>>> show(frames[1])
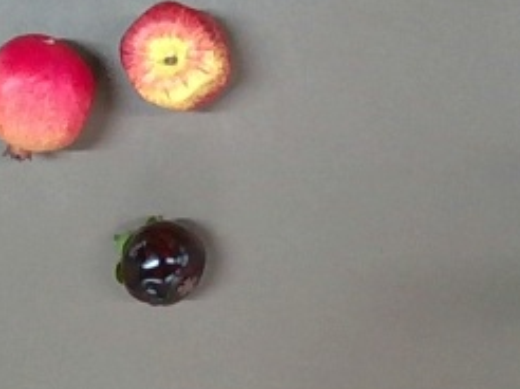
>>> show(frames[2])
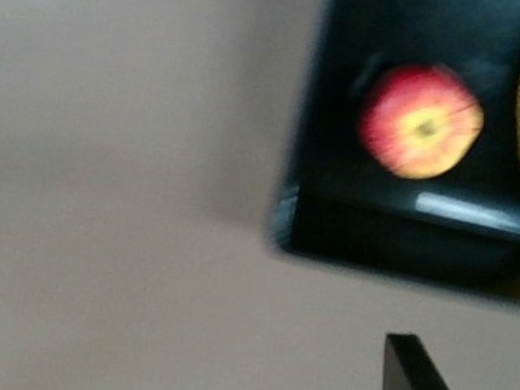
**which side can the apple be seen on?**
right

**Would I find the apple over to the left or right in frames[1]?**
left

